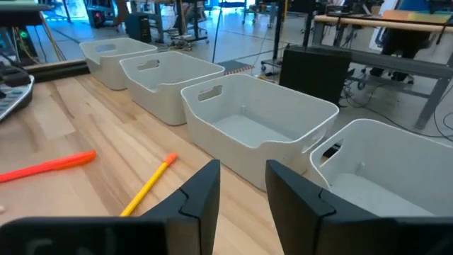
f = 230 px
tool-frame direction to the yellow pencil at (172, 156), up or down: down
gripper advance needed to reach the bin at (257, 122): 11.8 in
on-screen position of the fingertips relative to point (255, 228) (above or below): above
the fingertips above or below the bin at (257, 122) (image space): below
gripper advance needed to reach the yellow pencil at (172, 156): 7.7 in
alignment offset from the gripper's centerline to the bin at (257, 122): right 1.9 in; down 3.2 in
